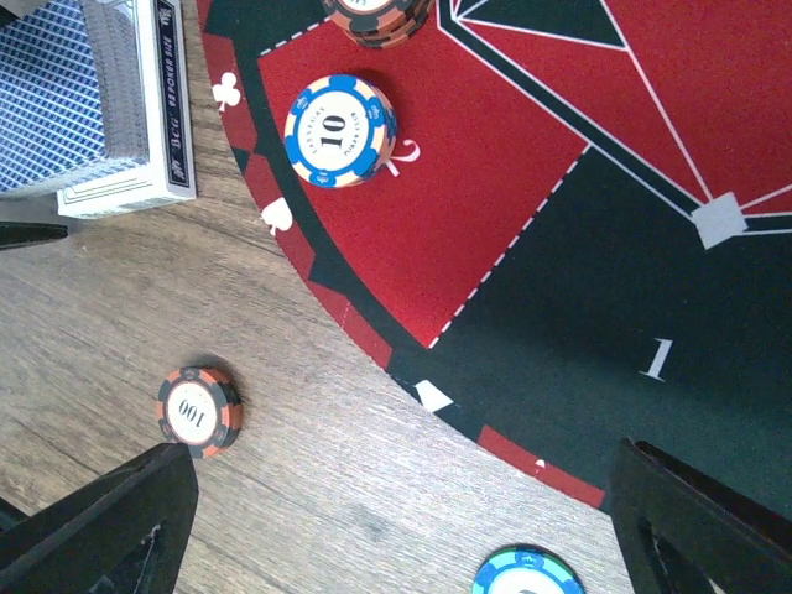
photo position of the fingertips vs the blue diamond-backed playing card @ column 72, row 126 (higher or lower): lower
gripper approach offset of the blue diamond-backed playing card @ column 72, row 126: 12 centimeters
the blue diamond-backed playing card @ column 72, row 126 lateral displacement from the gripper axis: left 13 centimeters
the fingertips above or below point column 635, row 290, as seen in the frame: below
